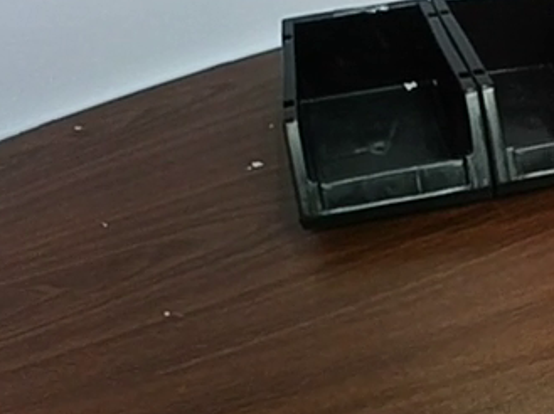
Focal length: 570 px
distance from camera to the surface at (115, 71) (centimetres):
58.3
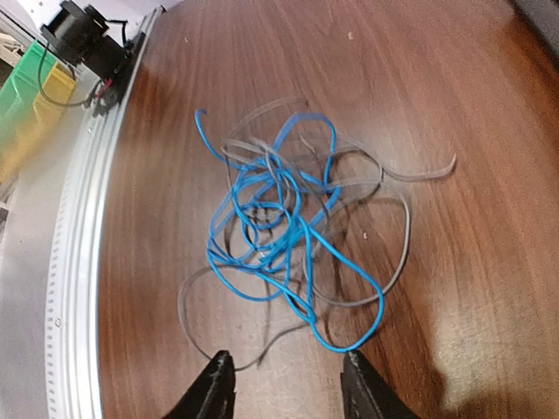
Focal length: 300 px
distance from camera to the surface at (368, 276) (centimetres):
14.7
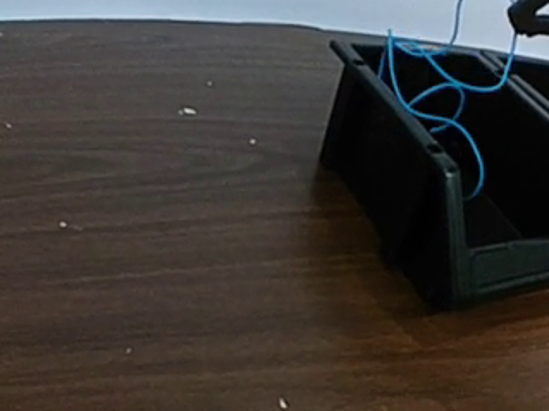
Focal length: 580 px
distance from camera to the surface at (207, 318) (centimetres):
26.8
